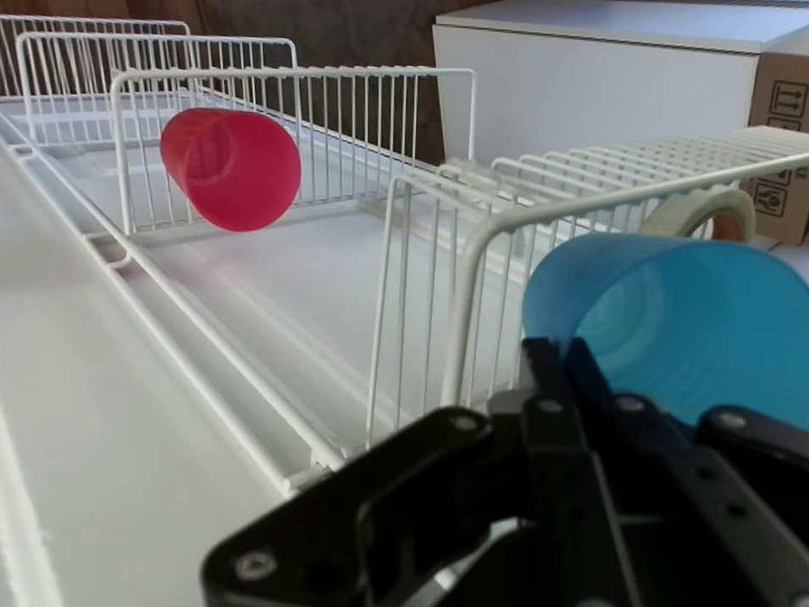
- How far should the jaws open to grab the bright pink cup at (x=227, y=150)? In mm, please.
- 89 mm
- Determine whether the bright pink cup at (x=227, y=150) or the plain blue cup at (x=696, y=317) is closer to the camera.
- the plain blue cup
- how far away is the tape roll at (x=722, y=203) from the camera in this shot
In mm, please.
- 312 mm
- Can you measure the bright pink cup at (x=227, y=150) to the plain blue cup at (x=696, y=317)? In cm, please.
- 33.3 cm
